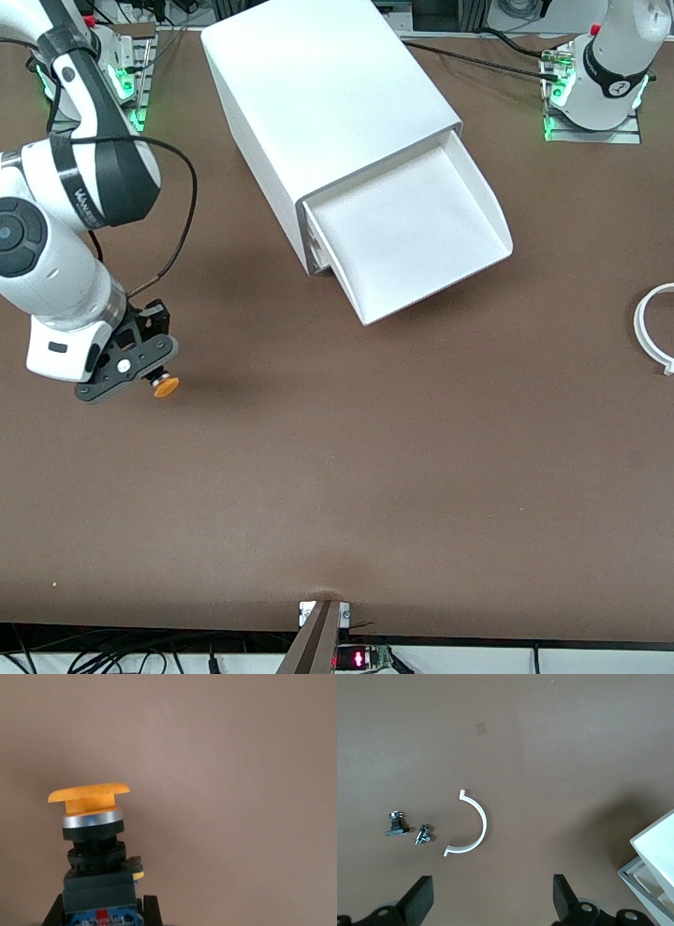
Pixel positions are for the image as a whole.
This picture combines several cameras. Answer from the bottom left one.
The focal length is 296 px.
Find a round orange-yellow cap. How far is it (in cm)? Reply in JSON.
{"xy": [89, 793], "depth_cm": 14.2}
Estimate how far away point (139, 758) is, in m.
0.35
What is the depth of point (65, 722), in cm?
34.7
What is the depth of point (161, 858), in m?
0.37
